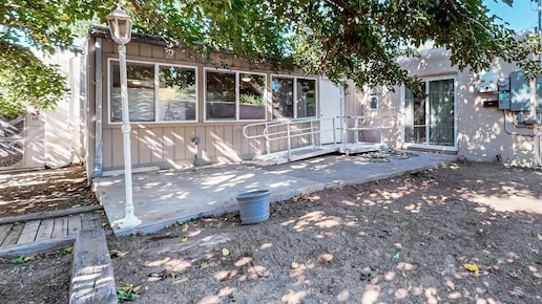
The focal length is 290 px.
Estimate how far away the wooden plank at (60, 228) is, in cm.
333.5
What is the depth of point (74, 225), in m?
3.434
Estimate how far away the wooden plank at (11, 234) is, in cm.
314.3
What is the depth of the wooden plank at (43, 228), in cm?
328.2
